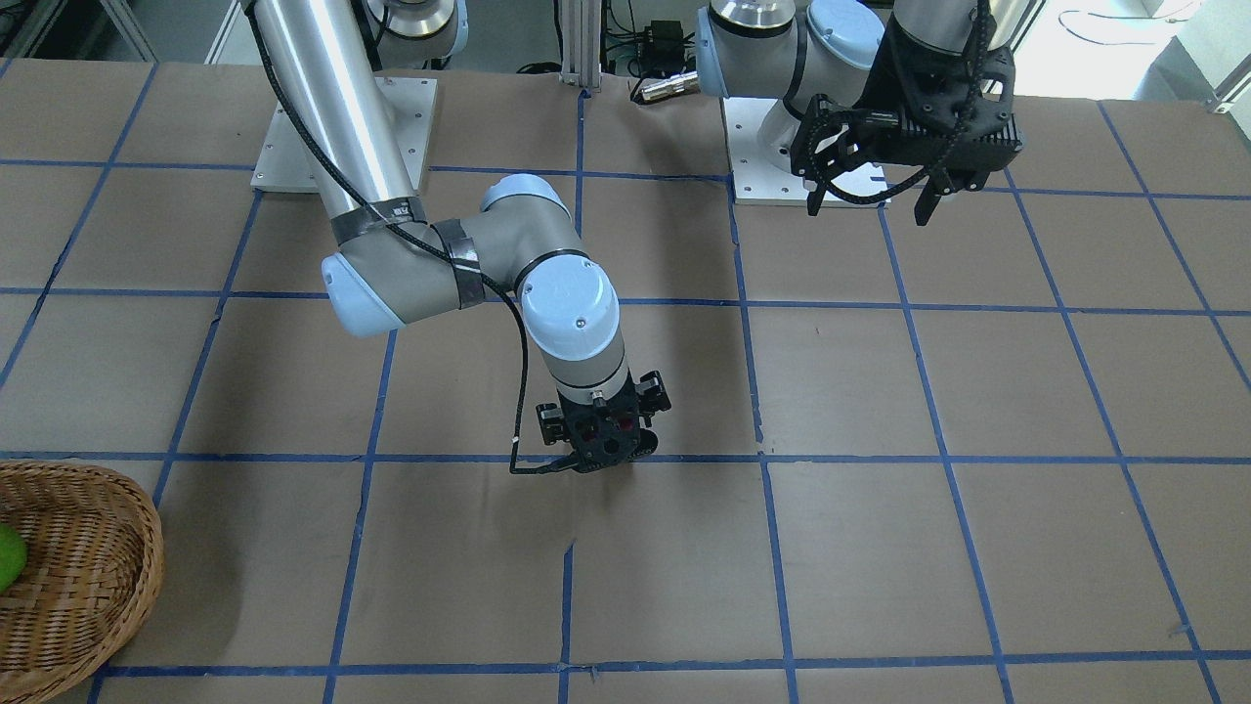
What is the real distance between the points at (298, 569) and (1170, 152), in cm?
150.1
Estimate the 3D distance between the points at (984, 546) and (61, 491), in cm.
106.8
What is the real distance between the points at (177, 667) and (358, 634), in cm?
18.4
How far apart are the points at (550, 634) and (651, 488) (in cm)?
20.3
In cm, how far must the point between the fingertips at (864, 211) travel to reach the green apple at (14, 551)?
92.1
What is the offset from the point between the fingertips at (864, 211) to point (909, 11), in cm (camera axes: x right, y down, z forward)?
-2.9, -8.9, -16.4
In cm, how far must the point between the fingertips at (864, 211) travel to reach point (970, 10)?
20.2
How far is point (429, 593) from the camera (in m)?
0.766
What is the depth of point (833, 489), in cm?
84.9
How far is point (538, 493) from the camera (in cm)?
82.5
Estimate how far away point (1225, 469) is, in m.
0.887
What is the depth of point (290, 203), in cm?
103.9
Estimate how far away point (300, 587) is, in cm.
76.6
